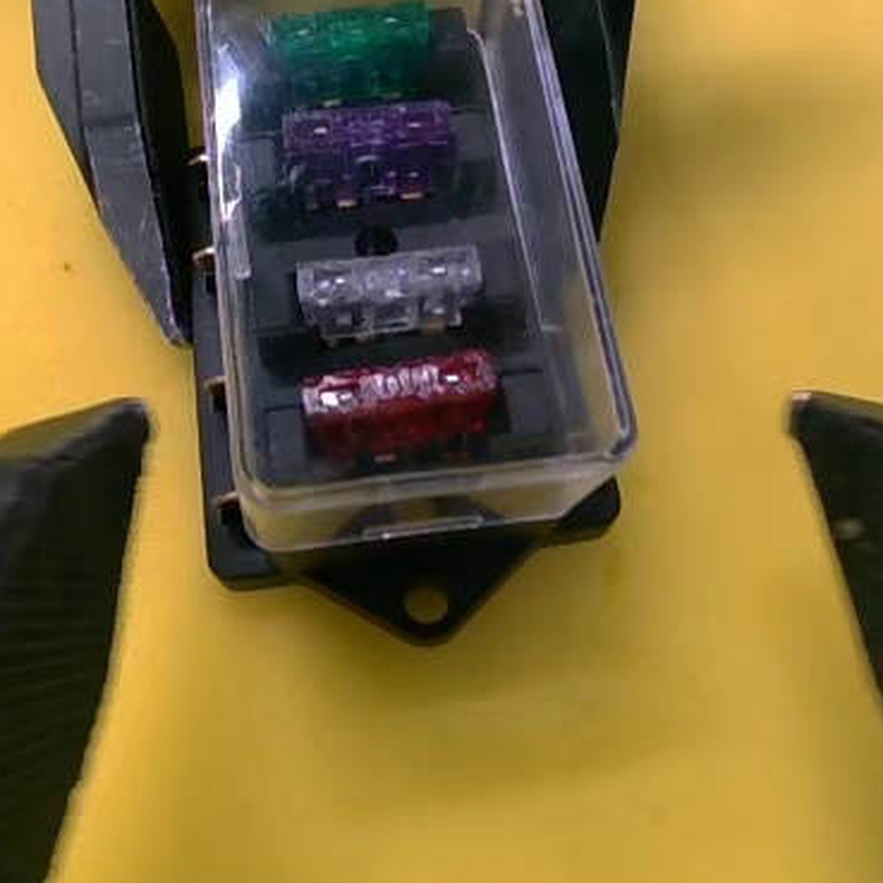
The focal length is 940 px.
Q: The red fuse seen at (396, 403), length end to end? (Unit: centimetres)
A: The estimate for the length of the red fuse seen at (396, 403) is 2.1 centimetres.
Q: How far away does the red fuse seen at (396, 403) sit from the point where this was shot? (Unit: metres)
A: In this image, the depth of the red fuse seen at (396, 403) is roughly 0.103 metres.
